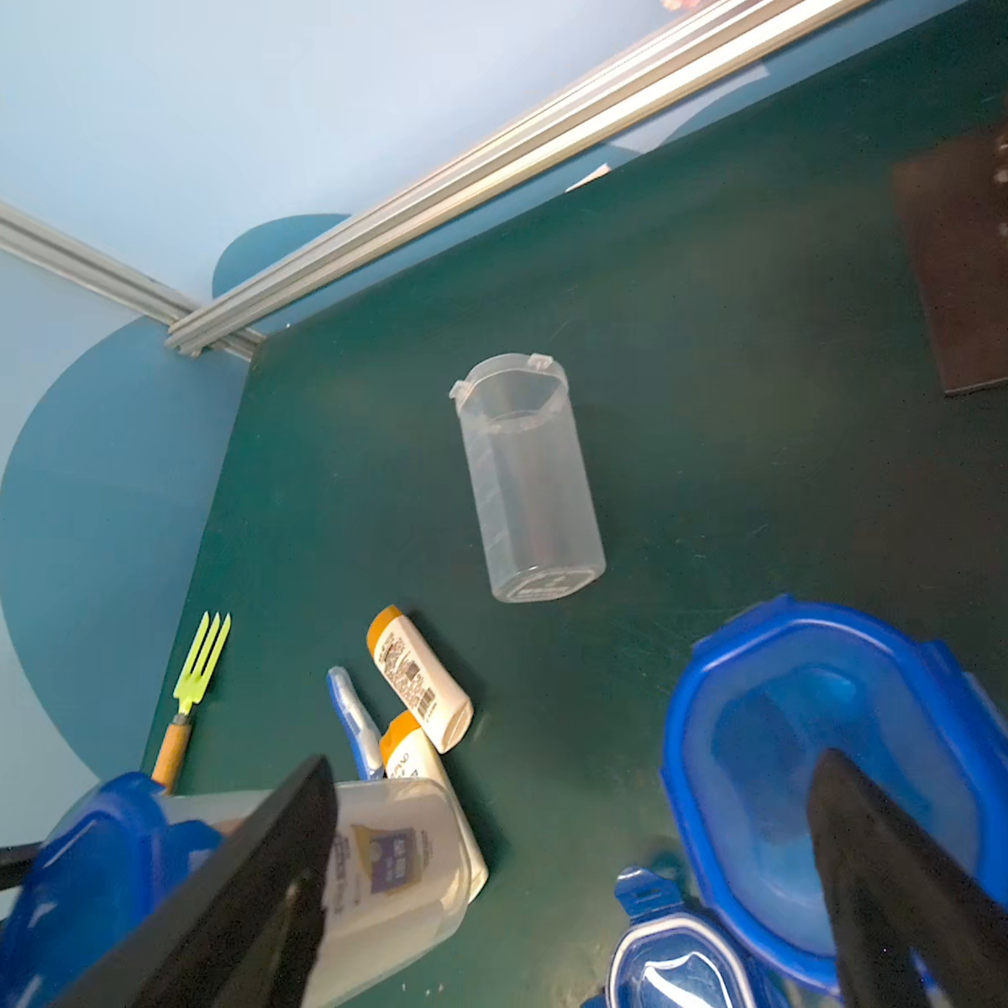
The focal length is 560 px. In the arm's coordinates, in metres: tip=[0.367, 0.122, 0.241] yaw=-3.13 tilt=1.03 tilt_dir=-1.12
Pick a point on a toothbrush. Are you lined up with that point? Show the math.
Toothbrush: at (353, 719)
Going straight down, the gripper lands at: (741, 776)
Gap right in the picture ≈ -0.356 m
Gap up in the picture ≈ 0.022 m
Picture right, in the arm's axes = (cos(yaw), sin(yaw)) = (cos(-3.13), sin(-3.13)) = (-1.000, -0.012)
Picture up, in the arm's axes = (-sin(yaw), cos(yaw)) = (0.012, -1.000)
Move = gap right × picture right + gap up × picture up = -0.356 × (-1.000, -0.012) + 0.022 × (0.012, -1.000) = (0.356, -0.018) m
New position = tip + move = (0.367, 0.122) + (0.356, -0.018) = (0.723, 0.104) m
Length of the move = √(0.356² + (-0.018)²) = 0.356 m
Lined up (within 0.02 m)? 0.356 ≥ 0.02, so no
